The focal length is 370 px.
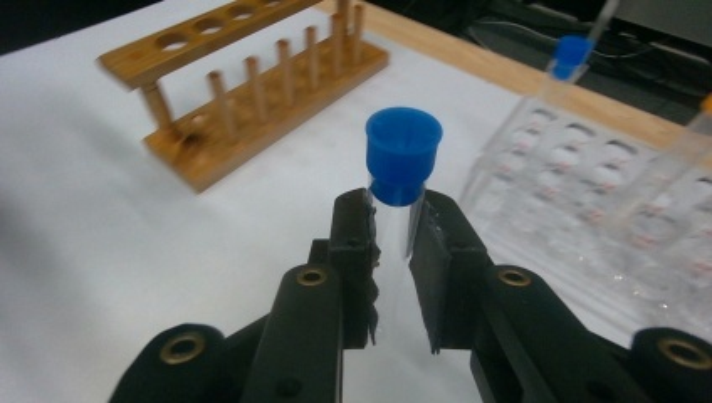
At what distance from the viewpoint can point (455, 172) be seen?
0.968 ft

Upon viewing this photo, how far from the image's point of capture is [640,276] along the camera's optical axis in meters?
0.220

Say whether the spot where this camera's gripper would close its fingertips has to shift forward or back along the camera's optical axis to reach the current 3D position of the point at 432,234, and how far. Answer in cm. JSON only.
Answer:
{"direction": "back", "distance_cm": 2.9}

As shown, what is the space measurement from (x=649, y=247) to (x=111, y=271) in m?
0.301

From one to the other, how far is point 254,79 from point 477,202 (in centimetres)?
17.8

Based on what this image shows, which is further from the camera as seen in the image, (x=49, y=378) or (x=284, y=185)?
(x=284, y=185)

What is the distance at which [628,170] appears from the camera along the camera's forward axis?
0.672 ft

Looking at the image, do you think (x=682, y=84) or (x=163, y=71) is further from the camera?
(x=682, y=84)

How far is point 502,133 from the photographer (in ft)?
0.712

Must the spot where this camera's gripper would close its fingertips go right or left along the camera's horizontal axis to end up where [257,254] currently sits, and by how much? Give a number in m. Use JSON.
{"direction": "left", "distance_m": 0.073}

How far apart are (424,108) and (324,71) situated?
0.101m

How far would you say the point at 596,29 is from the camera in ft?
4.457

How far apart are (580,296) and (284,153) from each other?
235 mm

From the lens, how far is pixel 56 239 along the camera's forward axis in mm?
243

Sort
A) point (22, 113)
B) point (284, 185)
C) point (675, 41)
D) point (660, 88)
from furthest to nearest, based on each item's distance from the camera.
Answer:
1. point (675, 41)
2. point (660, 88)
3. point (22, 113)
4. point (284, 185)

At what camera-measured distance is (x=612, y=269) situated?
0.229m

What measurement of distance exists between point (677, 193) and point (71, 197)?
387 mm

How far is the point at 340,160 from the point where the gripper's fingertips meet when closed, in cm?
19.2

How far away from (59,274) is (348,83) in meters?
0.267

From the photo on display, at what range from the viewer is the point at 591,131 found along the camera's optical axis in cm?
22.4

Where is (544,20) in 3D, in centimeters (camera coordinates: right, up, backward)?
(94.7, 89.9, -181.1)

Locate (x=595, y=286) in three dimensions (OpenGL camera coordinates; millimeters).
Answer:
(155, -55, -234)

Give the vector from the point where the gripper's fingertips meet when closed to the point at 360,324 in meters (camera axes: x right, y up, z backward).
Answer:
(-0.008, -0.020, 0.034)

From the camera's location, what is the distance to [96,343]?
20.2cm

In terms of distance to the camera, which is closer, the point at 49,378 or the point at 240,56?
the point at 49,378

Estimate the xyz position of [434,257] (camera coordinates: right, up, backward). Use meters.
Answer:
(0.018, -0.013, -0.082)

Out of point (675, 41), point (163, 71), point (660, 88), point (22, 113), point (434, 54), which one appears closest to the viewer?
point (163, 71)
